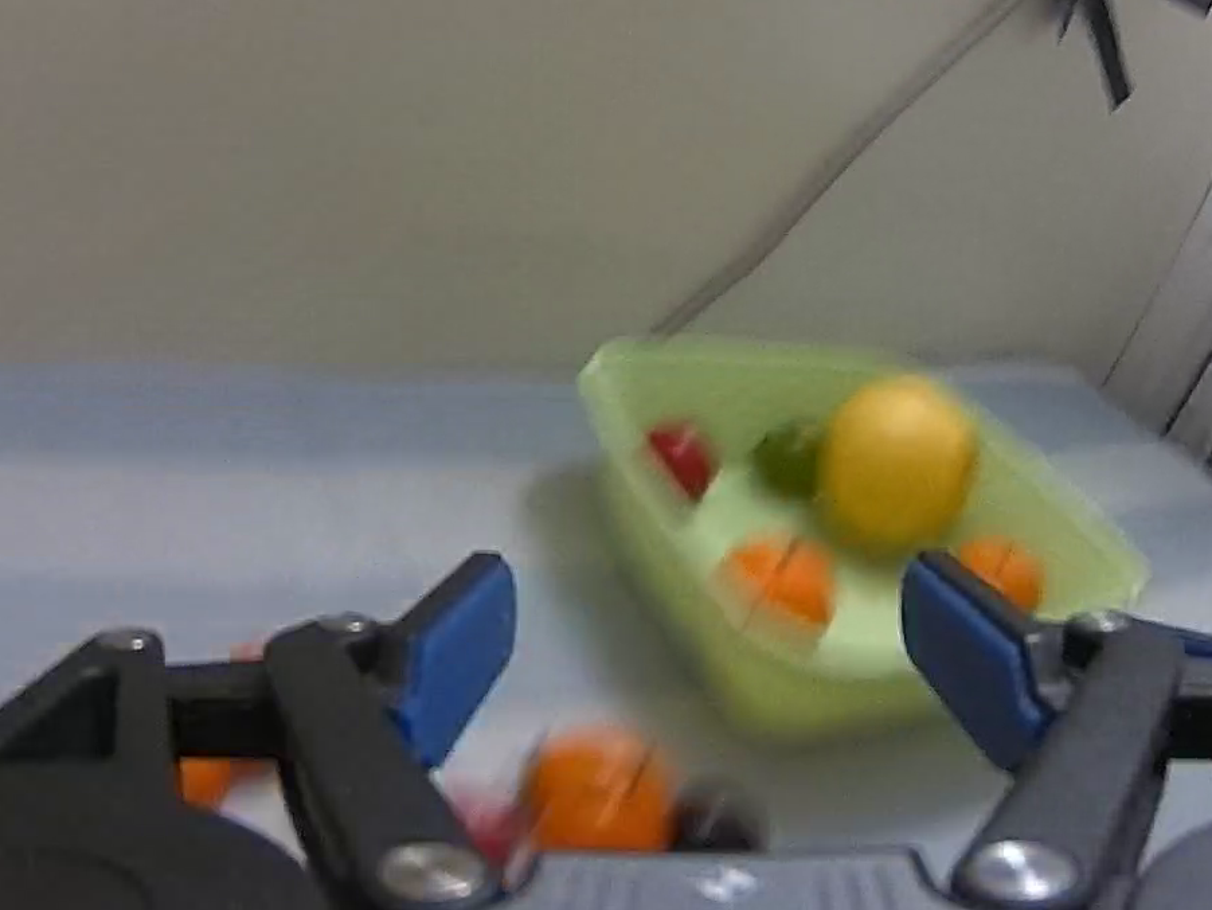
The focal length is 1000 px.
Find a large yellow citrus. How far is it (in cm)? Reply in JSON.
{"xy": [896, 467], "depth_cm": 37.5}
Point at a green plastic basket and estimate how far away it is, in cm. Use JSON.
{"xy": [1085, 554], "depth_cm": 36.2}
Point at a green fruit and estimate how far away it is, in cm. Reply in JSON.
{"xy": [785, 456], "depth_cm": 41.0}
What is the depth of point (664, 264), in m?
0.468
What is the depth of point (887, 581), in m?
0.391
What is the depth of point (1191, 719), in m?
0.088
